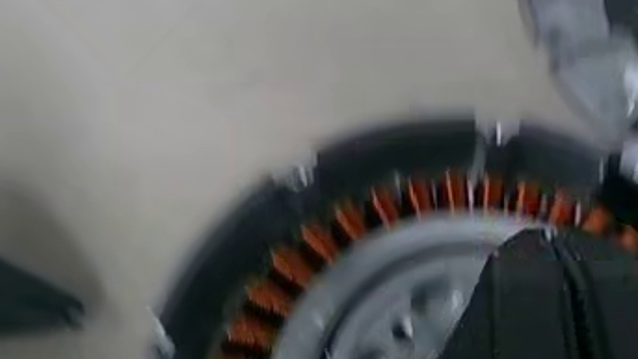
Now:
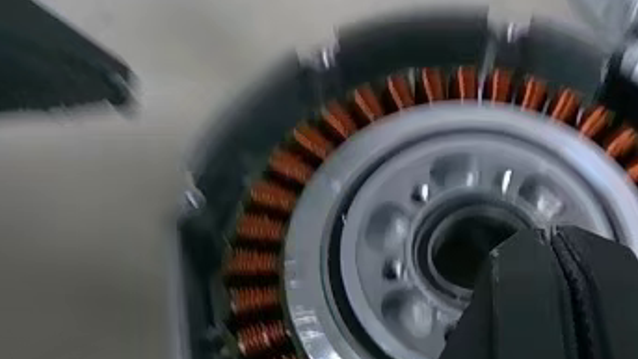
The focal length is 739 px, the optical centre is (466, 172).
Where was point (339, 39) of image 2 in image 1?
[316, 153]
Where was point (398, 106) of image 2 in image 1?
[384, 222]
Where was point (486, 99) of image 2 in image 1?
[478, 207]
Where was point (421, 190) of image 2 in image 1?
[409, 321]
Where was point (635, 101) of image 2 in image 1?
[637, 203]
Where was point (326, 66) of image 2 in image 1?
[303, 183]
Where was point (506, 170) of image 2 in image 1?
hidden
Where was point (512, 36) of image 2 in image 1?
[502, 137]
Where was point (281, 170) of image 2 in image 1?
[259, 301]
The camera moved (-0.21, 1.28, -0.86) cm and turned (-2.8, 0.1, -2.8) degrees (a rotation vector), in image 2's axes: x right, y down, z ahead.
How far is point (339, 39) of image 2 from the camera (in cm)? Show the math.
Match in image 1: (316, 153)
Lens distortion: small
With the camera's turn undone = (316, 153) rotated by (2.8, -0.1, 2.8) degrees = (316, 109)
Shift in y = 109 - 39 = 70 px
Pixels from centre = 109 - 172 = -63 px
Depth = (focal length · move down - pixels from centre · move ahead) / shift = (739 · 1.28 - (-63) · (-0.86)) / 70 = (945.92 - 54.18) / 70 = 891.74 / 70 = 12.7 cm
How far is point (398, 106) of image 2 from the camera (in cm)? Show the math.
Match in image 1: (384, 222)
Lens distortion: small
With the camera's turn undone = (384, 222) rotated by (2.8, -0.1, 2.8) degrees = (381, 182)
Shift in y = 182 - 106 = 76 px
Pixels from centre = 182 - 172 = 10 px
Depth = (focal length · move down - pixels from centre · move ahead) / shift = (739 · 1.28 - 10 · (-0.86)) / 76 = (945.92 - (-8.6)) / 76 = 954.52 / 76 = 12.6 cm
